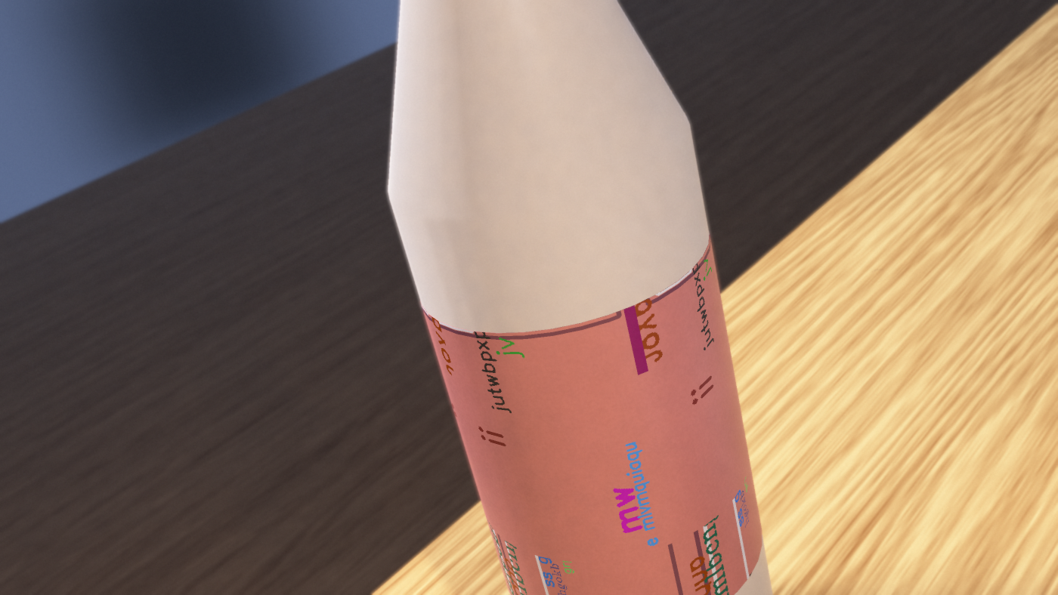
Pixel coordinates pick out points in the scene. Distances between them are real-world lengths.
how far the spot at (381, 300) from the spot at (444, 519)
They're about 1.00 m apart.
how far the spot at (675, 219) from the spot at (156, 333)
They're about 3.00 m apart.
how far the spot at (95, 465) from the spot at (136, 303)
They're about 0.90 m apart.
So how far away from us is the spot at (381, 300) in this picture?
2.88 m, roughly.
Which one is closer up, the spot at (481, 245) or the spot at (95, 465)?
The spot at (481, 245) is nearer.
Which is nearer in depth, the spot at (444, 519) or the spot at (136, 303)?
I'd say the spot at (444, 519).
